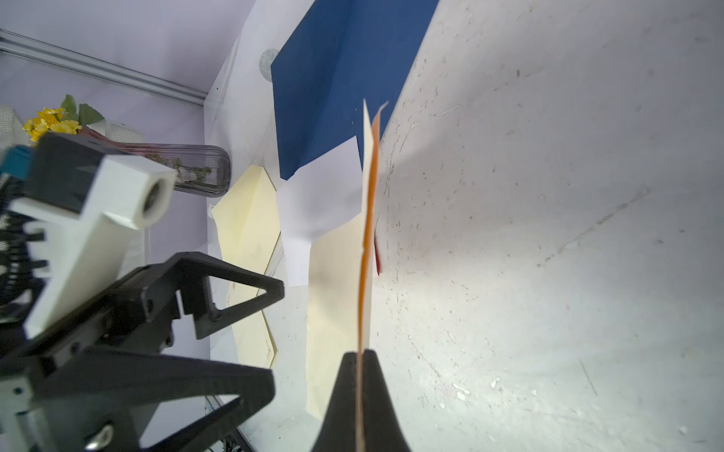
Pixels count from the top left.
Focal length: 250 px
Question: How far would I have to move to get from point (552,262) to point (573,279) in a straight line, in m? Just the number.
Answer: 0.011

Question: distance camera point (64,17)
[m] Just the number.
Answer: 0.471

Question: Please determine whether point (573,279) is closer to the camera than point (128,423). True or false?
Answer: False.

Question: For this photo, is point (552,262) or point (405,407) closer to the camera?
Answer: point (552,262)

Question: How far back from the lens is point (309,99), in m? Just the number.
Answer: 0.287

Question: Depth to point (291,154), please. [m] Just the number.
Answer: 0.311

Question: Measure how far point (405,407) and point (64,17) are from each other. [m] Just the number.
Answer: 0.812

